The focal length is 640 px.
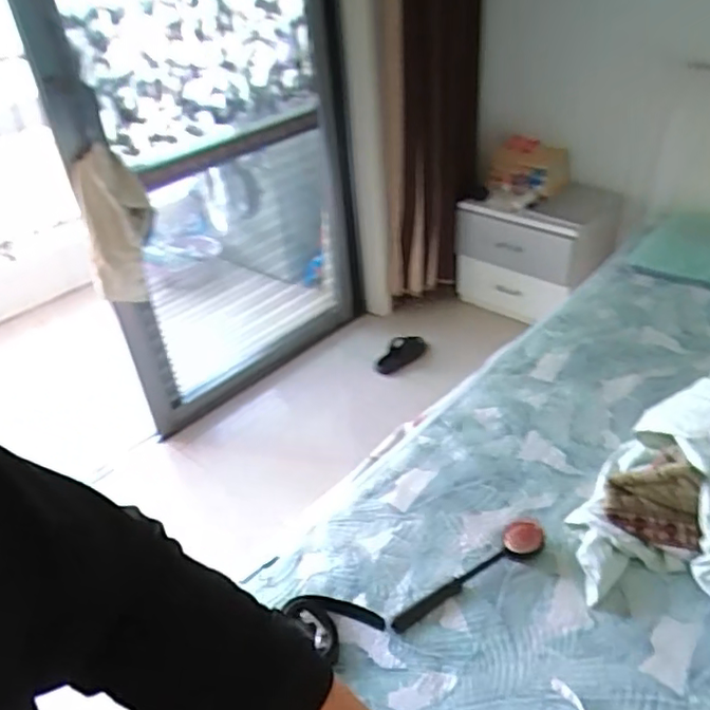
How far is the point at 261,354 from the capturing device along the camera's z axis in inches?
98.08

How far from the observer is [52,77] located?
4.804ft

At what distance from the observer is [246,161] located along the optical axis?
2480 mm

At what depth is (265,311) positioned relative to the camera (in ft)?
8.164

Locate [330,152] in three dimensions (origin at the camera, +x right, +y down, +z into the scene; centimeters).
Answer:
(-9.4, -76.4, 241.7)

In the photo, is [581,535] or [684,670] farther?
[581,535]

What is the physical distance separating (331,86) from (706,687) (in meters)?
1.943

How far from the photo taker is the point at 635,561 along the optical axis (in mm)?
1188

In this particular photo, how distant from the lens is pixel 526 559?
1225 mm

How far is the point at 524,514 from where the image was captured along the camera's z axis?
132.4cm

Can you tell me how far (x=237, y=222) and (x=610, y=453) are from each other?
6.012 feet

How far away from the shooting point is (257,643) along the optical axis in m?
0.439

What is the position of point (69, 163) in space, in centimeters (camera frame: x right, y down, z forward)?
(-68.8, -46.2, 154.2)

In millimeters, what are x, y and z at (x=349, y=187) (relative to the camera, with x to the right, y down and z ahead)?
(-23, -662, 2529)

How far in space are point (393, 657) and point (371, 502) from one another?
13.79 inches

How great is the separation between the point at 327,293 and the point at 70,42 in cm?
138.1

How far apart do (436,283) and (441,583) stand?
1.755m

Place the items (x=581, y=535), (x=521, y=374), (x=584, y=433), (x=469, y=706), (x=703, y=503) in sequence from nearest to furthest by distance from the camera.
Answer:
(x=469, y=706) < (x=703, y=503) < (x=581, y=535) < (x=584, y=433) < (x=521, y=374)

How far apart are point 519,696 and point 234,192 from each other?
2103 mm

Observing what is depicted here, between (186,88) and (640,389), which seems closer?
(640,389)

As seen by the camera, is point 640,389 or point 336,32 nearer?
point 640,389

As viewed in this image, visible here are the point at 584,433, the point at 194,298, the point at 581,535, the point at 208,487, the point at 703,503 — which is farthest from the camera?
the point at 194,298

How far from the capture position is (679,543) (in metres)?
1.172
